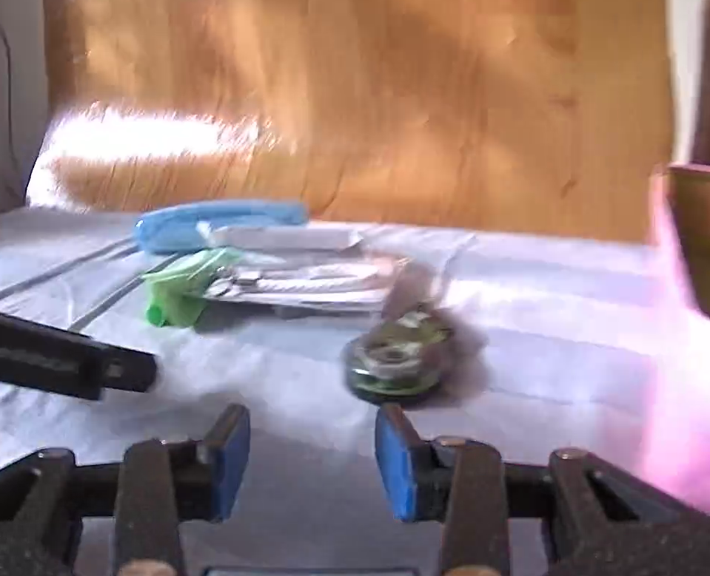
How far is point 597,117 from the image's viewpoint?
1.498 feet

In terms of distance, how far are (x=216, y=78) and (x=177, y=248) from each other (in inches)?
9.79

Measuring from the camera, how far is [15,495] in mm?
70

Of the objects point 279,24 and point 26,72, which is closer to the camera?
point 279,24

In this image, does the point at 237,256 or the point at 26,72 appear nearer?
the point at 237,256

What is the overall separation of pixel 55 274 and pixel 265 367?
242mm

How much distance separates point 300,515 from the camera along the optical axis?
0.182 m

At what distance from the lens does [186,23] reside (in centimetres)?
55.9

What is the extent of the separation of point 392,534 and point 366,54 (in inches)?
18.03

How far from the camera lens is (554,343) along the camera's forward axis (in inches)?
11.07

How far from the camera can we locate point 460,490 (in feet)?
0.257

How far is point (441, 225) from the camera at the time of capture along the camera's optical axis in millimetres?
519

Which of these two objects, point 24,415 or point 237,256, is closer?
point 24,415

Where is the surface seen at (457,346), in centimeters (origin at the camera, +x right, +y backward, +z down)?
(5.3, -28.4, 3.0)

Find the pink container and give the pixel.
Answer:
(685, 257)

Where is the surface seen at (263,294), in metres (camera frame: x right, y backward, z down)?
(-0.052, -0.312, 0.004)

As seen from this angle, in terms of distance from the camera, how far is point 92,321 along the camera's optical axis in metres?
0.328

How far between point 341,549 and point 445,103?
0.436 meters
